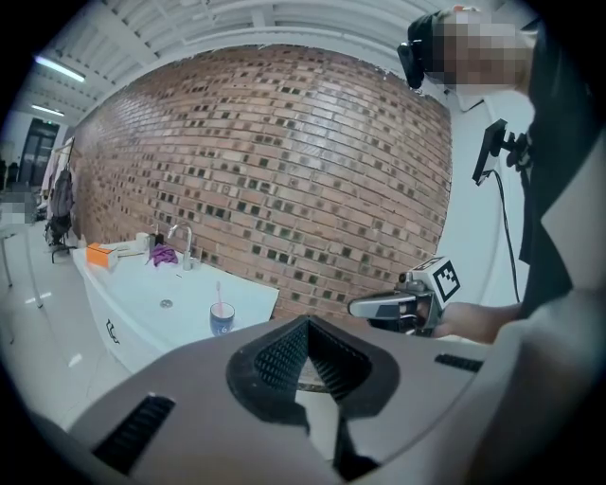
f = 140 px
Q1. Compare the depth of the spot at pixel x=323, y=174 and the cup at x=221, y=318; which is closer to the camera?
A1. Looks like the cup at x=221, y=318.

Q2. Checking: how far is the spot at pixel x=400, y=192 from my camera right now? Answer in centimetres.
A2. It's about 66.5 centimetres away.

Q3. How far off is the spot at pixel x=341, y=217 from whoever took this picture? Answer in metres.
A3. It's roughly 0.678 metres from the lens.

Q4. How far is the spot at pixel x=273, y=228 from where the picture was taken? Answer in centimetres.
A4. The depth is 68.1 centimetres.

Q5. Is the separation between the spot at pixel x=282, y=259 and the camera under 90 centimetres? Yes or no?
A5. Yes.

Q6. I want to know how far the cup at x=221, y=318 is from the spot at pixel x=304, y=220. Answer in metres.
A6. 0.523 metres or so.

